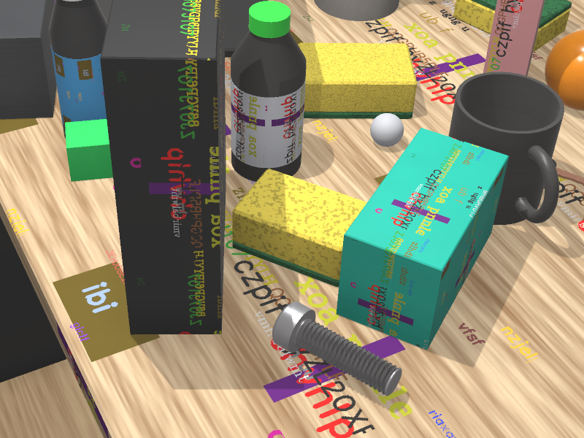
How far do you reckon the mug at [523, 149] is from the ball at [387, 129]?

13.2 cm

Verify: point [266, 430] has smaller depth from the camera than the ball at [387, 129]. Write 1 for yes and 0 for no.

1

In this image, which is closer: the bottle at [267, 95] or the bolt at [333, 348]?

the bolt

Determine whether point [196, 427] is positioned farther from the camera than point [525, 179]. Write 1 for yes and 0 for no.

0

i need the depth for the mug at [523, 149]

69.5 cm

